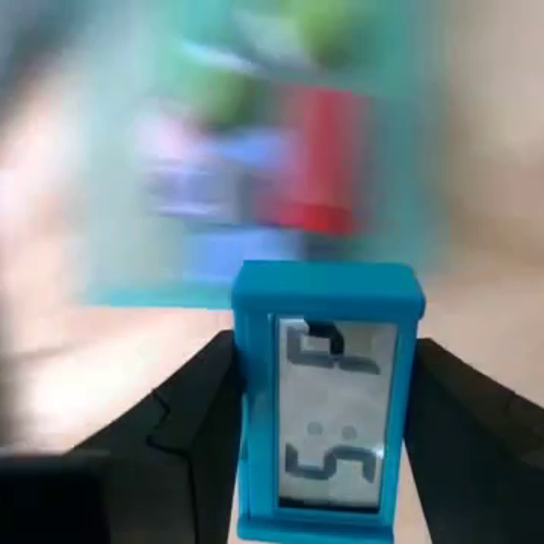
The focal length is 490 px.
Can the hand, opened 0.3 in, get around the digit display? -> No.
